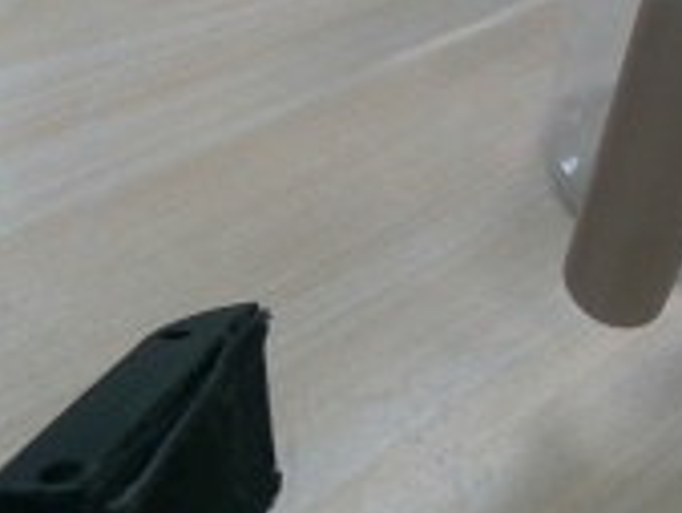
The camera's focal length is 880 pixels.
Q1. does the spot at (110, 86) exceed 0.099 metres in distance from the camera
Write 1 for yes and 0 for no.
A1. 1

